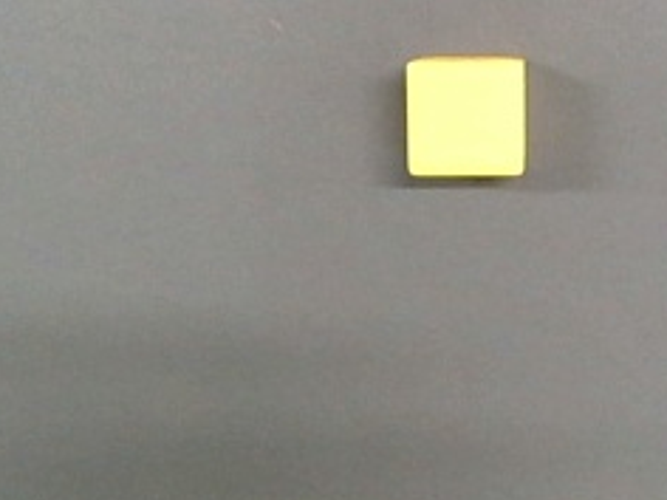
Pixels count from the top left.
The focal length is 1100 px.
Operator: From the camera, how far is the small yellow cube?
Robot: 0.467 m
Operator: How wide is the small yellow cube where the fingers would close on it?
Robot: 0.049 m
